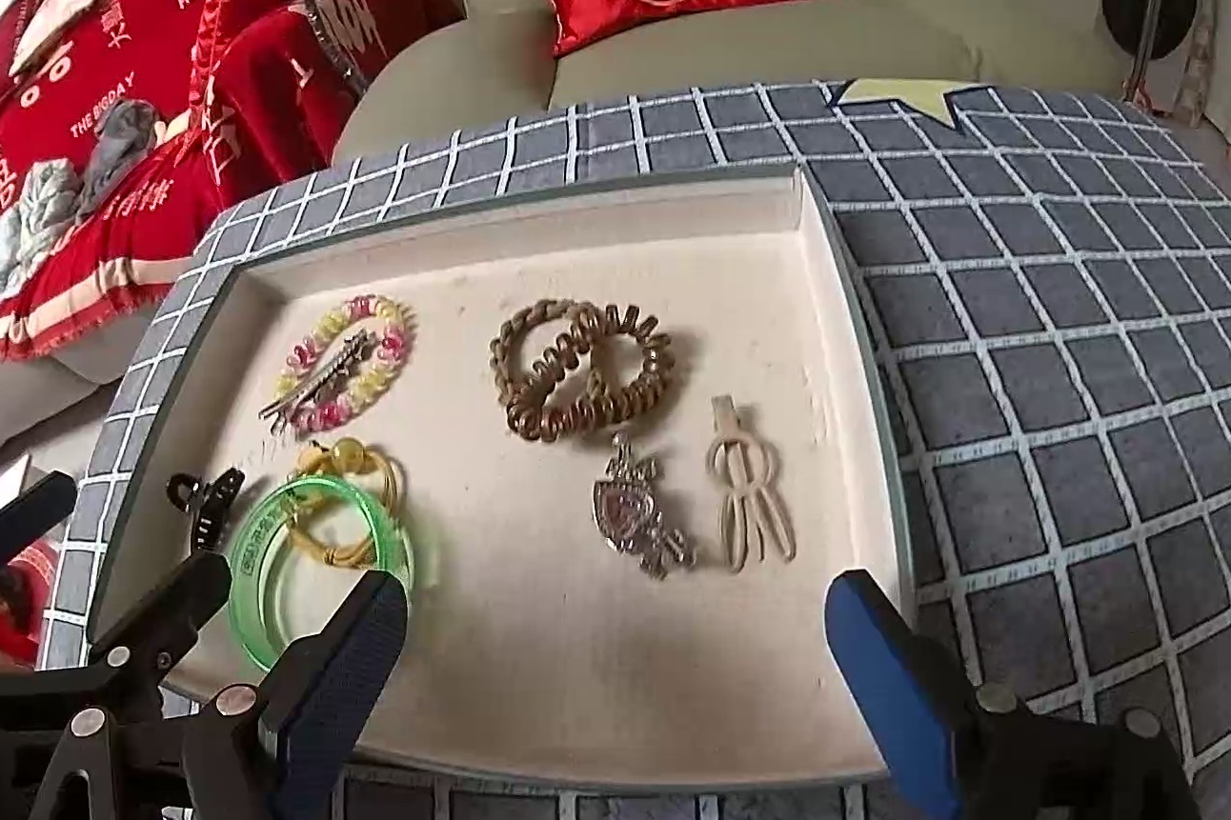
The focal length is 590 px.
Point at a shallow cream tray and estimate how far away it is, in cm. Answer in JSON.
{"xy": [858, 363], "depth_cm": 16.1}
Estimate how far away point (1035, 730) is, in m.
0.060
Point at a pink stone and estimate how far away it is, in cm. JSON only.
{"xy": [635, 515], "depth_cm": 17.1}
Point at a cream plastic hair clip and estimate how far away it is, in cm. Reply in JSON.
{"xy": [749, 501], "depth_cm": 17.3}
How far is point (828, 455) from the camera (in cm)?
17.7
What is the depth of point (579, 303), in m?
0.232
